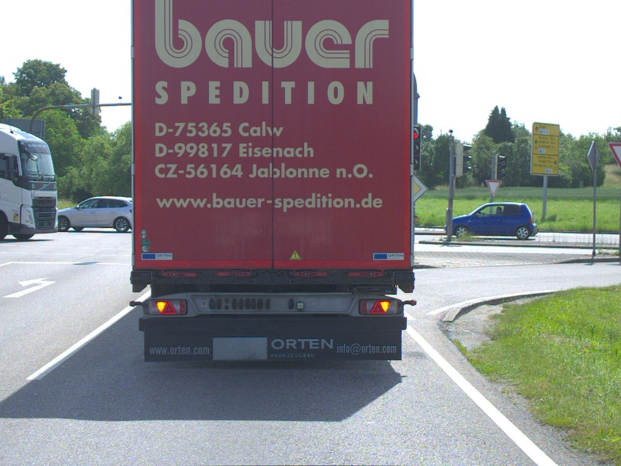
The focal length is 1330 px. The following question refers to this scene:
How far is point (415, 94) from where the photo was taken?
1186cm

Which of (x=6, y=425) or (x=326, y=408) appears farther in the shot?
(x=326, y=408)

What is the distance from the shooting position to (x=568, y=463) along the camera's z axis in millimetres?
8020

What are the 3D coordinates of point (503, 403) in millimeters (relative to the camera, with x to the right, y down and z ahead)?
(1525, 1334, 10526)

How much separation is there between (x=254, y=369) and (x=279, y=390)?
3.07 feet

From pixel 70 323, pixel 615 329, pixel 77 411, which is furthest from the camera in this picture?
pixel 615 329

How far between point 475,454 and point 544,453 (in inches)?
16.9

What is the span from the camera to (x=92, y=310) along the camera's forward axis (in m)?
18.5

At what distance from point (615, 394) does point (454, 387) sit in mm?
1488

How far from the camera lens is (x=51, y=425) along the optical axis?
9.15 meters

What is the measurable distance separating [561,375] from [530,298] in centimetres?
1029

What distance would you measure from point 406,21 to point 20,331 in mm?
6396

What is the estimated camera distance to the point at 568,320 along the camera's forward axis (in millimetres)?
19241

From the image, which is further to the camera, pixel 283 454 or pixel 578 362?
pixel 578 362

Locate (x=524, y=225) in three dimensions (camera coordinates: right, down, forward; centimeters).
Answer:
(813, -30, 5076)

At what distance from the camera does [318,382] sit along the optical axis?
11.6m

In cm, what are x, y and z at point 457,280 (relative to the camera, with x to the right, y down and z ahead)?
(288, 94, 2614)

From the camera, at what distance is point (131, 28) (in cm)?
1189

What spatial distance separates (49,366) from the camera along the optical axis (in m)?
12.3

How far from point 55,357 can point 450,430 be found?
529 cm

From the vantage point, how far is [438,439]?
8.92 m

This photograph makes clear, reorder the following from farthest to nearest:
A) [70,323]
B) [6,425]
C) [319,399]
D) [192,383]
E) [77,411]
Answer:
[70,323] > [192,383] > [319,399] > [77,411] > [6,425]

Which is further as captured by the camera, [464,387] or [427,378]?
[427,378]
